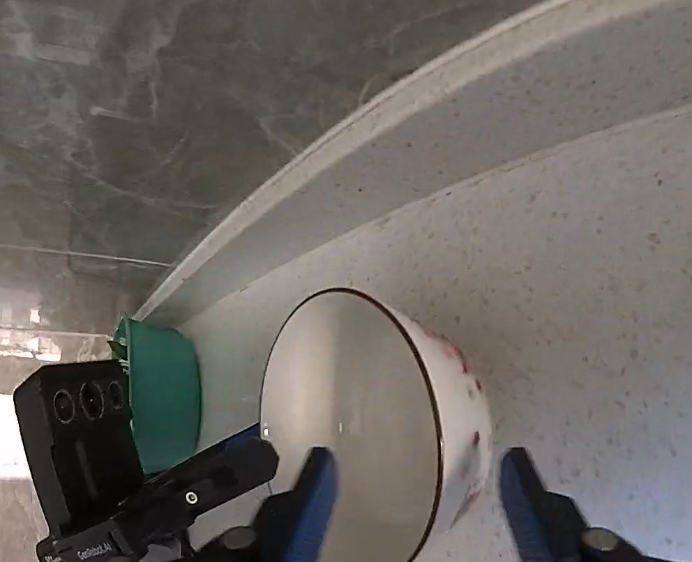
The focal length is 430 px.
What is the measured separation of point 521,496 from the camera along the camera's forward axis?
0.086 meters

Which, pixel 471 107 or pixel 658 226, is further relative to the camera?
pixel 471 107

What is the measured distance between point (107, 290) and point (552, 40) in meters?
0.449

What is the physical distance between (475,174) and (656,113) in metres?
0.087

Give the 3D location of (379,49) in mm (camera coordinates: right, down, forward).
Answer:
(8, -82, 135)

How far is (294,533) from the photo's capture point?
7.9 cm

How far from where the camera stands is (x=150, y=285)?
1.330ft

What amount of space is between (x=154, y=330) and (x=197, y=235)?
203 millimetres

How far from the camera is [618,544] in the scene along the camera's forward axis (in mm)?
58

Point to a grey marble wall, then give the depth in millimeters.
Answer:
(134, 40), 120 millimeters

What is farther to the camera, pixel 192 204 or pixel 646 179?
pixel 192 204

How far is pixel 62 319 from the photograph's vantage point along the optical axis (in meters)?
0.534

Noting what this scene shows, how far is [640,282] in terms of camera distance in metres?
0.123

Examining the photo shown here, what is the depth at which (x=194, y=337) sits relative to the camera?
474 mm

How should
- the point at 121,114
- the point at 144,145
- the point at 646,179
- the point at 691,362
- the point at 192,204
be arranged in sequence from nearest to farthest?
1. the point at 691,362
2. the point at 646,179
3. the point at 121,114
4. the point at 144,145
5. the point at 192,204

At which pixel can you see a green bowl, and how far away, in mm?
[169,395], 407 mm

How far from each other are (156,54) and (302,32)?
53 millimetres

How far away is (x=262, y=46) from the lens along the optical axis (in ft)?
0.435

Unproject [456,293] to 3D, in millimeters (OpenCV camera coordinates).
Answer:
(50, 5, 188)
